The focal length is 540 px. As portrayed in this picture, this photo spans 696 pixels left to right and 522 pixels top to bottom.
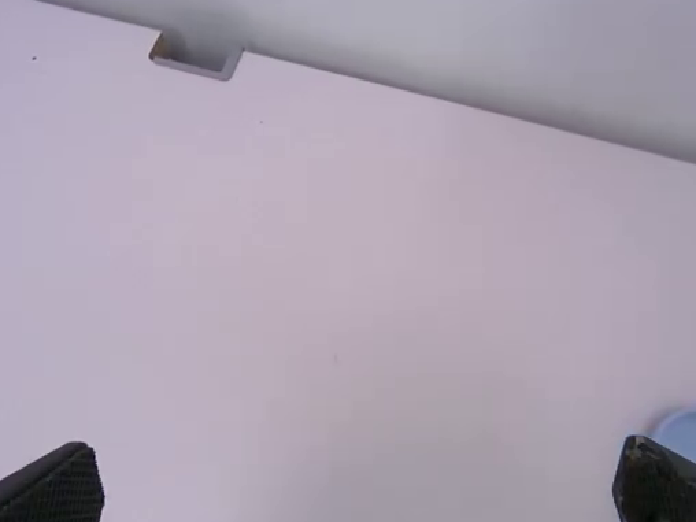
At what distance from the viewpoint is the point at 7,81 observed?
0.389 m

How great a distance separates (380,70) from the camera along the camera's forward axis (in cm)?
41.9

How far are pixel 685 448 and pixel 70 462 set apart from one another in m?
0.329

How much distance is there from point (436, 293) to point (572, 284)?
0.089 m

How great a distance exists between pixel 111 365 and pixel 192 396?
0.170 ft

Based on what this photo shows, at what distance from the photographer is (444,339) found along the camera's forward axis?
32.5cm

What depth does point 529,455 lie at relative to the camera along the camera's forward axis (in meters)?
0.300

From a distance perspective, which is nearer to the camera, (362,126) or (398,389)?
(398,389)

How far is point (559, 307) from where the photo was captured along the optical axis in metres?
0.337

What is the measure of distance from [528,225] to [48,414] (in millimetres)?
315

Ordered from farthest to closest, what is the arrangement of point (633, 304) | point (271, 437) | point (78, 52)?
point (78, 52), point (633, 304), point (271, 437)

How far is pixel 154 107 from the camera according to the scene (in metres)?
0.385

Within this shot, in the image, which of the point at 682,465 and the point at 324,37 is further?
the point at 324,37

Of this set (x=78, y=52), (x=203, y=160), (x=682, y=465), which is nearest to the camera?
(x=682, y=465)

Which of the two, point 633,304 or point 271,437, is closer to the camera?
point 271,437

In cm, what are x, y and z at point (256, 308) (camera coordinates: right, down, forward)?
(-5.5, 2.9, 32.8)

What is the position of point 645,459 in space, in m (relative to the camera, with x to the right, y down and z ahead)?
(0.048, 0.032, 0.084)

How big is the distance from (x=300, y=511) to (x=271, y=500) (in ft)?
0.054

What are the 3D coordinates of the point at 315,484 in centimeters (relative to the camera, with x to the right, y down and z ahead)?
(-1.8, 12.2, 29.0)

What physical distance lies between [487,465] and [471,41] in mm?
278

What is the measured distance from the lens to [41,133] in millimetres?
372

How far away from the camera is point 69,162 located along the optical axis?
364 millimetres

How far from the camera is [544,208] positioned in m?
0.365
